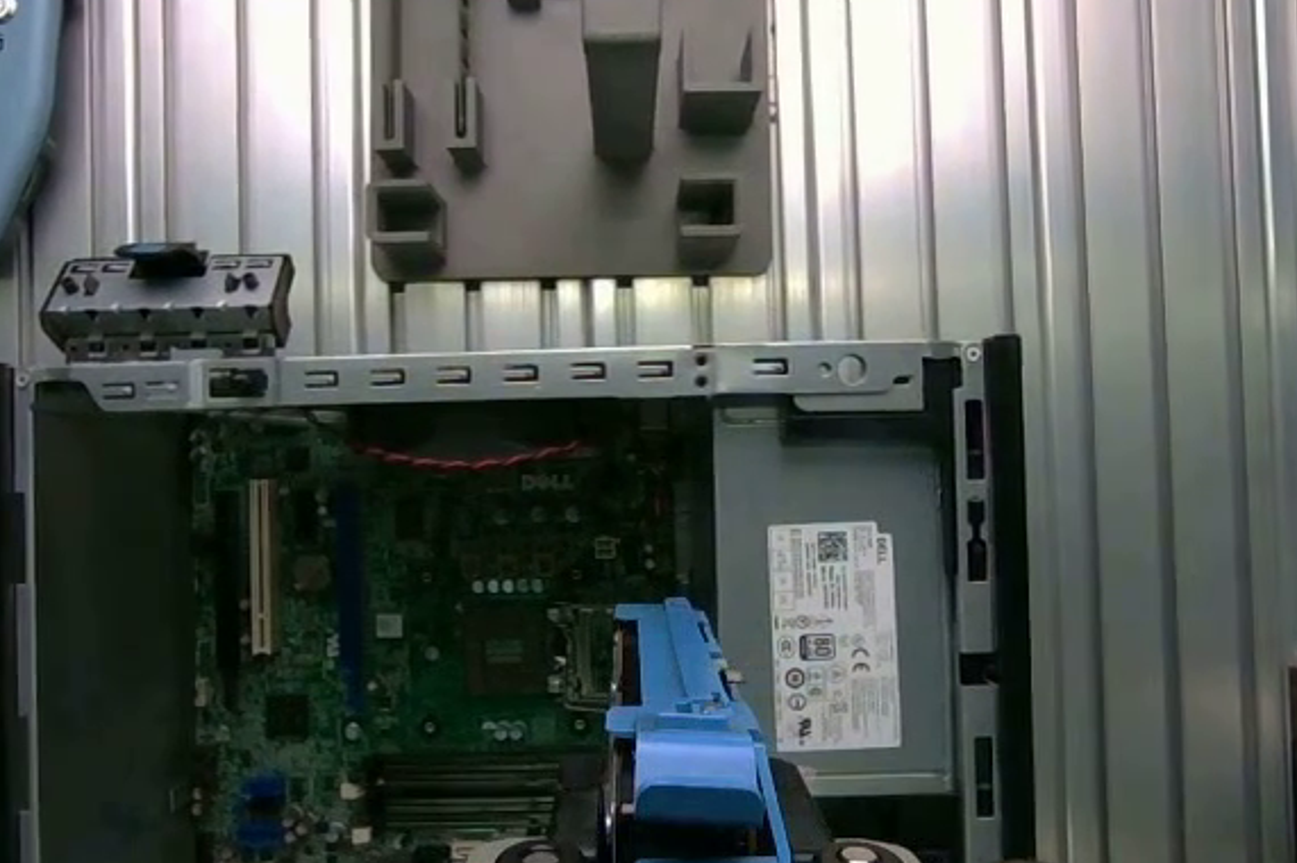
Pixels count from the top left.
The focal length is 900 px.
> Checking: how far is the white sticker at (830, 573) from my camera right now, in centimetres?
Its depth is about 30.7 centimetres.
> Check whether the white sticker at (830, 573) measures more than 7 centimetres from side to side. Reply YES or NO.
NO
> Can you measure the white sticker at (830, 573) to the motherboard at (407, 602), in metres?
Just about 0.232 metres.
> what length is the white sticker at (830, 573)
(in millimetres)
It measures roughly 77 millimetres.
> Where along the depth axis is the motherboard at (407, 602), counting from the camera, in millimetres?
449 millimetres or so.
